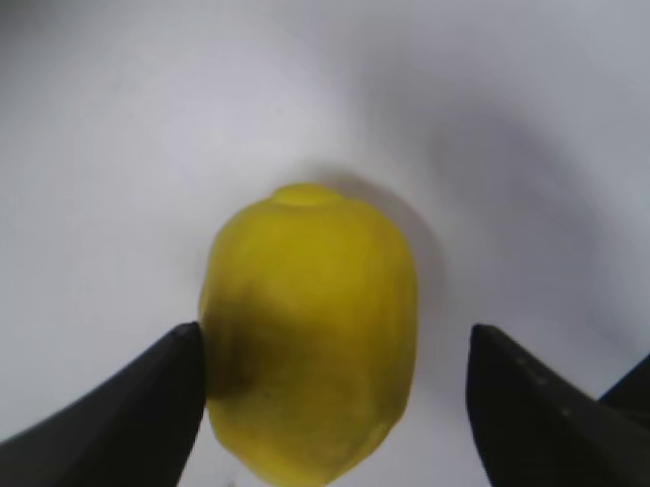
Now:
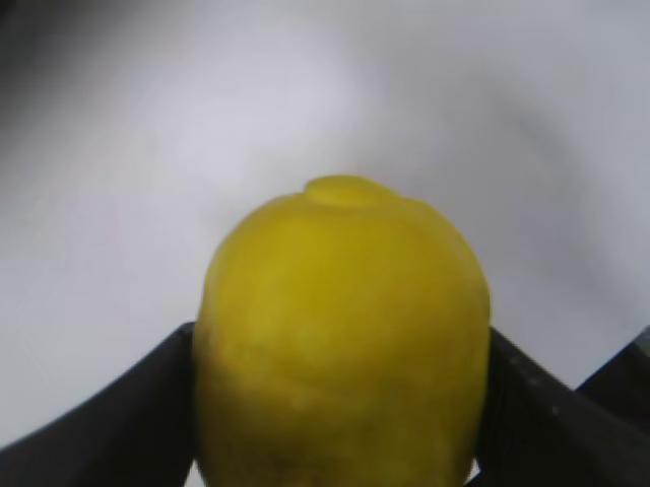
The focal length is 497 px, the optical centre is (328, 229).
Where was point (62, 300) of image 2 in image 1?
[4, 253]
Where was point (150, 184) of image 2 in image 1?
[111, 105]
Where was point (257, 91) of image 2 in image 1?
out of view
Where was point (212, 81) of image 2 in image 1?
out of view
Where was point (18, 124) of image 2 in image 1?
out of view
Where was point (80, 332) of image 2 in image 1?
[28, 292]
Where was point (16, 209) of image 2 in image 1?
out of view
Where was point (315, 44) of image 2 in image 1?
out of view
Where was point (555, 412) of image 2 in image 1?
on the gripper
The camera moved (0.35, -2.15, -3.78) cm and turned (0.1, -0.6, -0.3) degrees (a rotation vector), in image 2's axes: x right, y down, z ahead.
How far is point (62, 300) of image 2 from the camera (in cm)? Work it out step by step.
In image 1: (4, 253)
Lens distortion: small
Corrected for the turn = (4, 253) rotated by (-0.1, 0.6, 0.3) degrees = (11, 252)
Parallax in x = 11 - 62 = -51 px
Pixels from centre = 11 - 328 = -317 px
Depth = (focal length × move right - pixels from centre × move ahead) / parallax = (497 × 0.35 - (-317) × (-3.78)) / (-51) = (173.95 - 1198.26) / (-51) = -1024.31 / (-51) = 20.1 cm
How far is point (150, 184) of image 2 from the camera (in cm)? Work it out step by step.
In image 1: (111, 105)
Lens distortion: small
Corrected for the turn = (111, 105) rotated by (-0.1, 0.6, 0.3) degrees = (118, 105)
Parallax in y = 105 - 184 = -79 px
Pixels from centre = 105 - 229 = -124 px
Depth = (focal length × move down - pixels from centre × move ahead) / parallax = (497 × (-2.15) - (-124) × (-3.78)) / (-79) = (-1068.55 - 468.72) / (-79) = -1537.27 / (-79) = 19.5 cm
